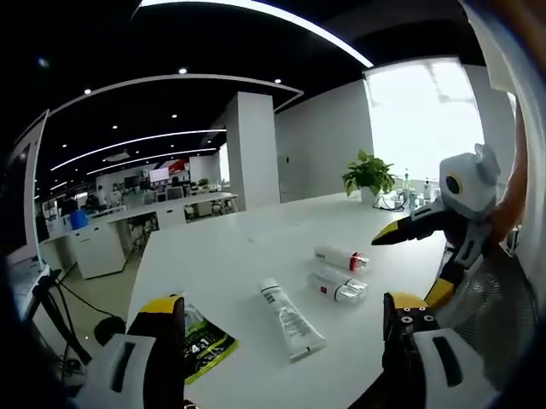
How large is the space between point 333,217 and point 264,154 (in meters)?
2.38

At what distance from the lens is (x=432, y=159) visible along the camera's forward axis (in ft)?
5.48

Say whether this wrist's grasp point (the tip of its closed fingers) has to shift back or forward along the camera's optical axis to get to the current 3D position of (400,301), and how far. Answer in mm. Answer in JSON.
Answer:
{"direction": "back", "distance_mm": 42}

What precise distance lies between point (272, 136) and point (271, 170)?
0.62m

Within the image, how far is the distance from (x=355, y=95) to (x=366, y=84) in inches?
11.69

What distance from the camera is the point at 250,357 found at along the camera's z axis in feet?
0.66

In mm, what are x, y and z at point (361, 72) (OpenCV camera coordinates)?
(1325, -2386, 2071)

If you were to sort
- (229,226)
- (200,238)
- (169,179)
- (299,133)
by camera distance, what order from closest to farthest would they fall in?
(200,238) → (229,226) → (299,133) → (169,179)

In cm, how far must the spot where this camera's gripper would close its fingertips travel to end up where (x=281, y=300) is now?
20.4

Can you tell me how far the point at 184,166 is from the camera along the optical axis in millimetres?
5073

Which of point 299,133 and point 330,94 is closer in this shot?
point 330,94

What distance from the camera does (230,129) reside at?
9.448 ft

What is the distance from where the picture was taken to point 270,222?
2.964 feet

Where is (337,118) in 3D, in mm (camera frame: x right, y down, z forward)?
(958, -1659, 2685)

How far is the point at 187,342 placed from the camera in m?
0.21

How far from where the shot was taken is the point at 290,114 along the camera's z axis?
11.494 ft

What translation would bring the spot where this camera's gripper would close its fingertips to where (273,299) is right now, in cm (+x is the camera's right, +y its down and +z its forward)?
(-1.3, 10.3, 17.8)

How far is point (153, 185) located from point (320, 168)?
167.57 inches

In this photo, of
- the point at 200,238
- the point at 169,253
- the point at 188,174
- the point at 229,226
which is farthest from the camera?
the point at 188,174

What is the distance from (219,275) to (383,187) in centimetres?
114.0

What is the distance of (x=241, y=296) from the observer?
35.2 centimetres

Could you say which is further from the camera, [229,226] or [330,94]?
[330,94]

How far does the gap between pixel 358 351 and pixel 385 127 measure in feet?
9.28

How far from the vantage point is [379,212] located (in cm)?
91.6

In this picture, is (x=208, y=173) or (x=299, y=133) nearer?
(x=299, y=133)

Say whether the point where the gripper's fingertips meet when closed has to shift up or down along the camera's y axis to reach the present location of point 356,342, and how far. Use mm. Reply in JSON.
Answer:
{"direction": "down", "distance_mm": 143}

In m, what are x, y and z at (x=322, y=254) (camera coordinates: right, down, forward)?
(0.108, 0.106, 0.469)
